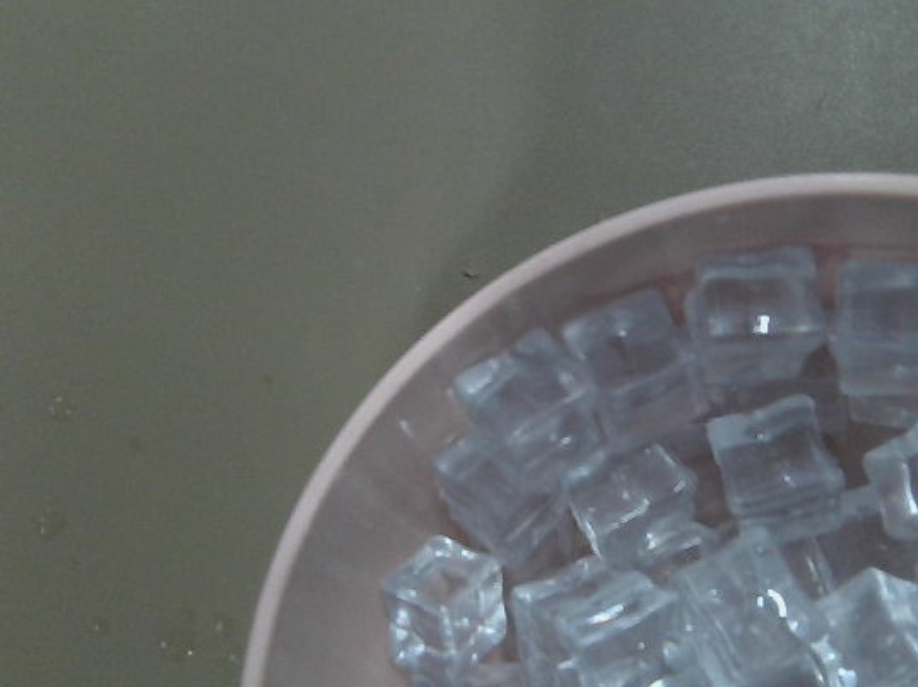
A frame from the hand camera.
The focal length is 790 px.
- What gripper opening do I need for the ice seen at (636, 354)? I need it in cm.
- Something like 2.1 cm.
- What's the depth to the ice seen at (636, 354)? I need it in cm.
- Close to 15.9 cm.
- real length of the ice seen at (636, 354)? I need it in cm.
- That's around 2.9 cm.
